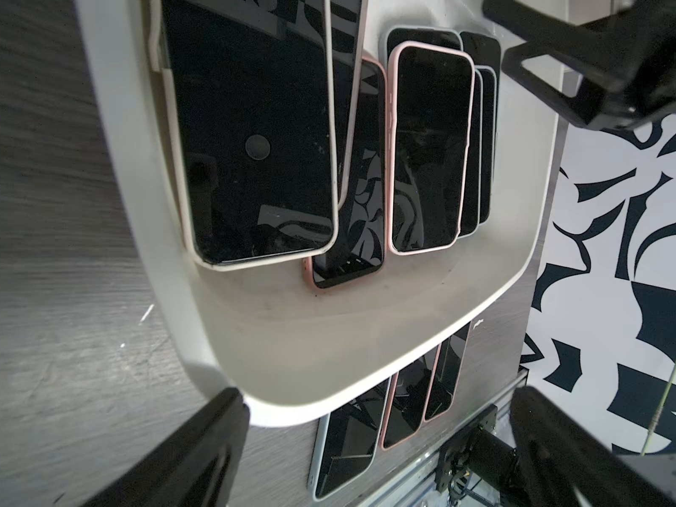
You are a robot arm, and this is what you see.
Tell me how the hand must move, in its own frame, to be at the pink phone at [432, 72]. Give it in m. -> right by 0.047, then up by 0.100, then forward by 0.193
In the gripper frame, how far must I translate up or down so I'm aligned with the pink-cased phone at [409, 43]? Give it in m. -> up by 0.117
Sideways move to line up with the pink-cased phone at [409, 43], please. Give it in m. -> right by 0.027
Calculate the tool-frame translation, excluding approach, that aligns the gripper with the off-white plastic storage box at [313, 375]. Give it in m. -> left by 0.029, then down by 0.028
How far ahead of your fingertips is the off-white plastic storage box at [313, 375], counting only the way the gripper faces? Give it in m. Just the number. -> 0.034
